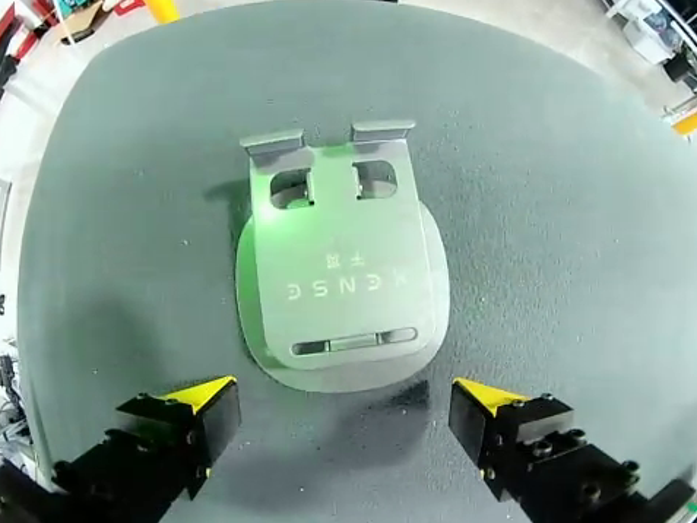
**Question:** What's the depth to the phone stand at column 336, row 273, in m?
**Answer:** 0.10 m

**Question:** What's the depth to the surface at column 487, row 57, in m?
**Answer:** 0.14 m

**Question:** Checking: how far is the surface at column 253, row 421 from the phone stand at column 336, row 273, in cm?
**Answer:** 7 cm

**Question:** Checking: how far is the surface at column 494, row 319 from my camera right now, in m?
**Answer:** 0.12 m

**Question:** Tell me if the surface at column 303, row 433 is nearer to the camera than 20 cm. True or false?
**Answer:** true

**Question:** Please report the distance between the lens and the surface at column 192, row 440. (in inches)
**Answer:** 3 in

